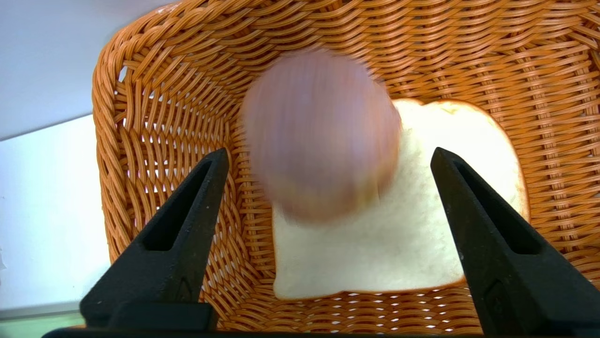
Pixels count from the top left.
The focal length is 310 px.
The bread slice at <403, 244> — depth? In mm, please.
Around 158 mm.
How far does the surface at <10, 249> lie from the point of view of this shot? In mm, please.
Around 288 mm.
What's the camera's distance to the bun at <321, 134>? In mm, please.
Around 137 mm.
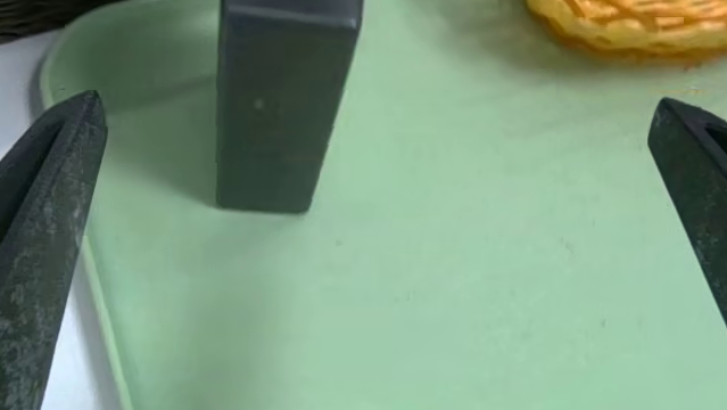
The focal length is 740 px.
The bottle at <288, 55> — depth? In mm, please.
Around 173 mm.
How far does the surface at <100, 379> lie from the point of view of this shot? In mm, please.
Around 222 mm.
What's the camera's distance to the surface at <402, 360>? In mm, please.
Around 238 mm.
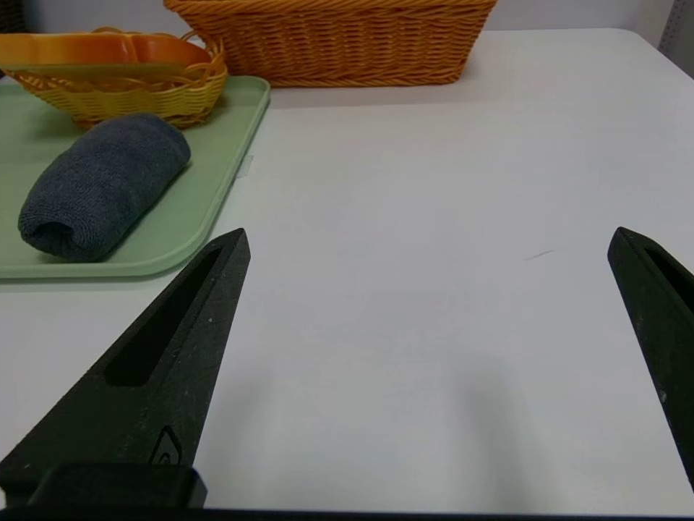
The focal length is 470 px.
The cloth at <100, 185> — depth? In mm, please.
Around 270 mm.
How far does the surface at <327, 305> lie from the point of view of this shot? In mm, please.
Around 244 mm.
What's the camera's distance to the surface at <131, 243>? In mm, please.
Around 295 mm.
